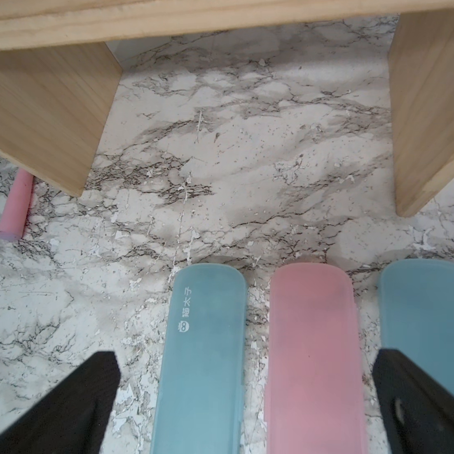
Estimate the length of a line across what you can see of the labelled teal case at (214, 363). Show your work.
True span ≈ 7.5 cm
Opposite edges: (161, 360), (243, 366)
Span in the image = sqrt((243 - 161)^2 + (366 - 360)^2) = 82 px
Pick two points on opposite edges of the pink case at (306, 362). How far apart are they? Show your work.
True span ≈ 7.8 cm
Opposite edges: (268, 365), (361, 360)
Span in the image = sqrt((361 - 268)^2 + (365 - 360)^2) = 93 px
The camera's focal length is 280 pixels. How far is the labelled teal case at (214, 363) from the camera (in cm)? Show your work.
Depth = focal length * true span / span in the image = 280 * 7.5 / 82 = 25.6 cm
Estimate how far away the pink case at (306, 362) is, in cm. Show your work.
Depth = focal length * true span / span in the image = 280 * 7.8 / 93 = 23.5 cm
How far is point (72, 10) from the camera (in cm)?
12.2
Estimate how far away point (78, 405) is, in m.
0.077
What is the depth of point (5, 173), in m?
0.400
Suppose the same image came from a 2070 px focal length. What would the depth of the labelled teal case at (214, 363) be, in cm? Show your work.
Depth = focal length * true span / span in the image = 2070 * 7.5 / 82 = 189.3 cm
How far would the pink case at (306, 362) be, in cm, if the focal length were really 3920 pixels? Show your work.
Depth = focal length * true span / span in the image = 3920 * 7.8 / 93 = 328.8 cm
